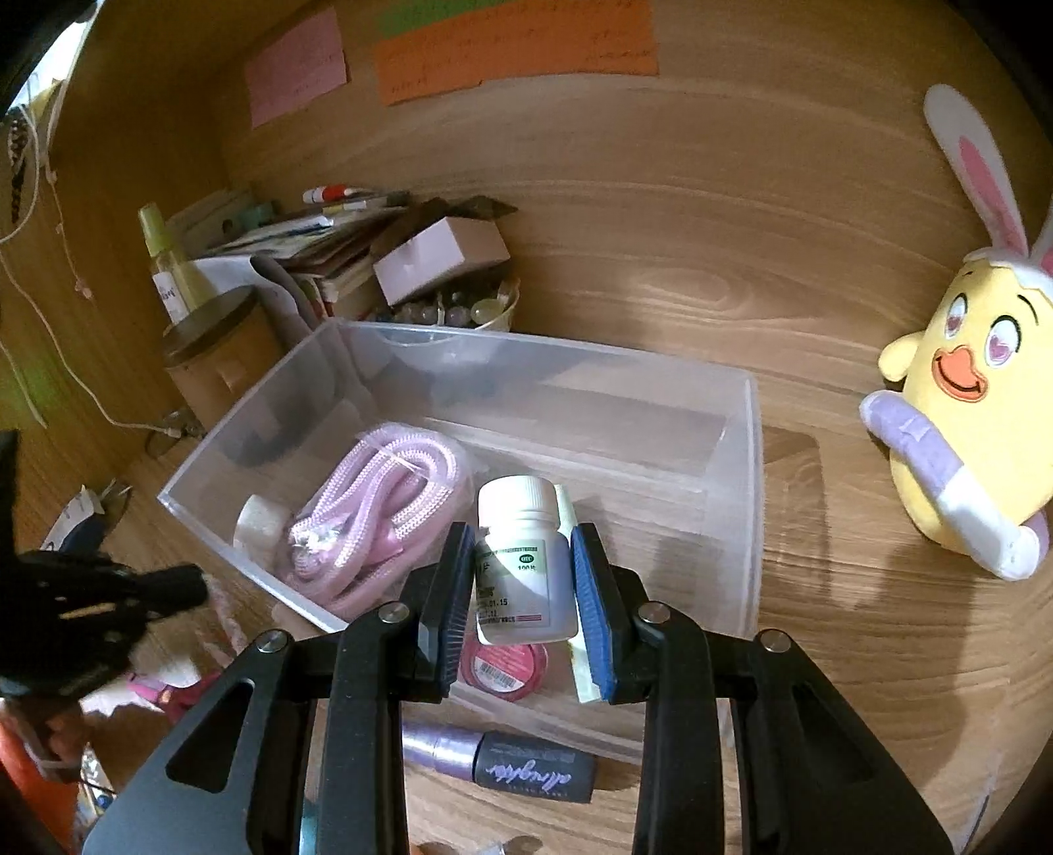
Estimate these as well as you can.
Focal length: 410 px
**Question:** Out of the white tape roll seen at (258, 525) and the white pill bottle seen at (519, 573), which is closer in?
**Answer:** The white pill bottle

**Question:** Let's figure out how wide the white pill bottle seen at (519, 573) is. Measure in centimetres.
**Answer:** 2.5 centimeters

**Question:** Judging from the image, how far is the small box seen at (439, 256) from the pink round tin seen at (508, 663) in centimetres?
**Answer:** 23.0 centimeters

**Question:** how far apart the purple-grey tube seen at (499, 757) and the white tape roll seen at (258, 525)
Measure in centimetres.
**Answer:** 15.5 centimeters

